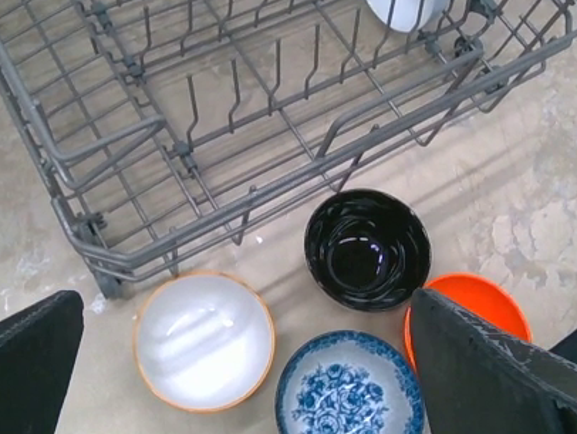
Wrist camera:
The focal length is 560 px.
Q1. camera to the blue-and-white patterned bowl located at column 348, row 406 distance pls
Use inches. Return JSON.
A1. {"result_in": 18.8}

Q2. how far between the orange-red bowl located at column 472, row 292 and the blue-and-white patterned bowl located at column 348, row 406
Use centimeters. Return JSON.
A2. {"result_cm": 14.9}

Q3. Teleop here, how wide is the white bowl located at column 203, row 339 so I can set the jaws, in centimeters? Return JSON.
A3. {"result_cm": 11.3}

